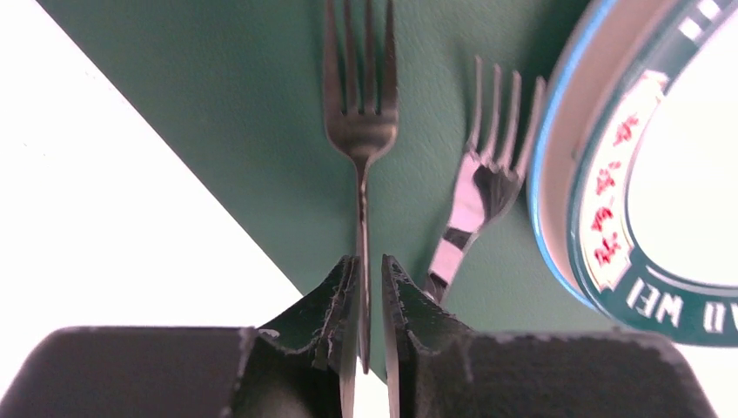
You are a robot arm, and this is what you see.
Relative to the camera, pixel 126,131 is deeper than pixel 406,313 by 0.063 metres.
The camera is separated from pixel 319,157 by 0.153 metres.
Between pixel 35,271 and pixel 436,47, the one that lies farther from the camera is pixel 35,271.
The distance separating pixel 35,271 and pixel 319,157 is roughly 0.175 metres.
